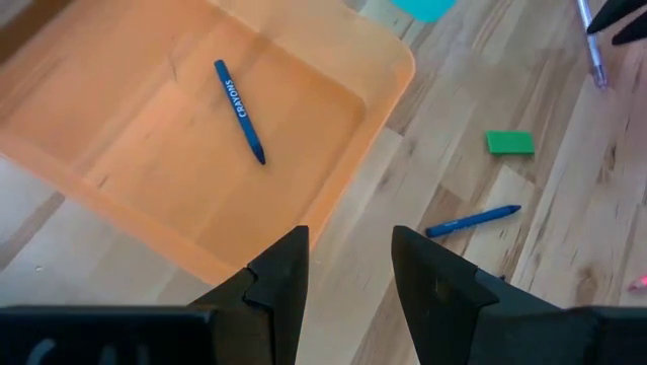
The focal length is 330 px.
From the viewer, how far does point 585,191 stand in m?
0.29

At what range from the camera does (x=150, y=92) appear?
245 mm

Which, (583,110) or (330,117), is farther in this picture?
(583,110)

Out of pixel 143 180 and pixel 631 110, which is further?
pixel 631 110

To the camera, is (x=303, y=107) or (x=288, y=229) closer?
(x=288, y=229)

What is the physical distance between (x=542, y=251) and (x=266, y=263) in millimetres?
280

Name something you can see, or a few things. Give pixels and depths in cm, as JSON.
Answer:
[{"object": "short dark-blue crayon", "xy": [240, 112], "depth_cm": 24.7}]

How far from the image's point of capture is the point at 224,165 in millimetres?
242

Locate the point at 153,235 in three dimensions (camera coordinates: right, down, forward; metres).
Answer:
(-0.116, 0.036, 0.223)

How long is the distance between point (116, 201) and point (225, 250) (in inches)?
3.19

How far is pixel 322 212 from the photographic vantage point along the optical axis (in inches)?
9.51

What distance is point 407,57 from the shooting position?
0.22m

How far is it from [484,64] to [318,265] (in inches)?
9.53

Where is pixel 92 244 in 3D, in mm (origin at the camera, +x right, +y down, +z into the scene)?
(-152, 41, 215)

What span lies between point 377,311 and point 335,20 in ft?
0.69

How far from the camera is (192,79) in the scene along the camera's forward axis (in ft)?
0.83

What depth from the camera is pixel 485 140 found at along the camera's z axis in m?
0.29

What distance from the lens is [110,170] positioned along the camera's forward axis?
0.23 m
